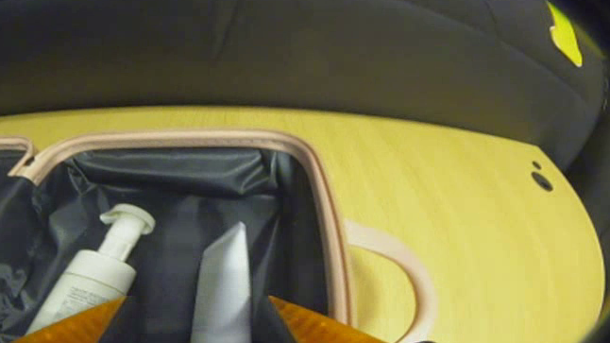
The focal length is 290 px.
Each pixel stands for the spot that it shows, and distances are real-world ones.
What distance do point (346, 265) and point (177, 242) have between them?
13.3 cm

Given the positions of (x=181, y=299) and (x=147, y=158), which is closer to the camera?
(x=181, y=299)

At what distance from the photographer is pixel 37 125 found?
11.74 inches

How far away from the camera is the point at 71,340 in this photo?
0.194 ft

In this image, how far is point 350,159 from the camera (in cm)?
36.9

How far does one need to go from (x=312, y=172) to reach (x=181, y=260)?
12.8 centimetres

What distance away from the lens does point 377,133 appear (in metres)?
0.435

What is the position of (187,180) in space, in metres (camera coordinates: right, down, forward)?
(-0.098, 0.008, 0.225)

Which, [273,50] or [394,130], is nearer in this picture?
[273,50]

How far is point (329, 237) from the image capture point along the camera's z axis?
17.9cm

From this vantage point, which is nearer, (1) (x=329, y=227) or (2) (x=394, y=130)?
(1) (x=329, y=227)

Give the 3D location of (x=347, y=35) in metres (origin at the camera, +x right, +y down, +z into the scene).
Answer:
(0.076, -0.195, 0.318)

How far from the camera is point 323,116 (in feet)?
1.460

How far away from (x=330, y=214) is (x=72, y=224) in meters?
0.212

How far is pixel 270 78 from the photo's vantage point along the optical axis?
38.1cm

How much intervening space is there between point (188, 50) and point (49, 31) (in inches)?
7.29

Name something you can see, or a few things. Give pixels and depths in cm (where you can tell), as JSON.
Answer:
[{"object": "white pump bottle", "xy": [89, 280]}, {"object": "suitcase", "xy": [326, 228], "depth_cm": 18.5}]

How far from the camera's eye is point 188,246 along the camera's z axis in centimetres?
20.3
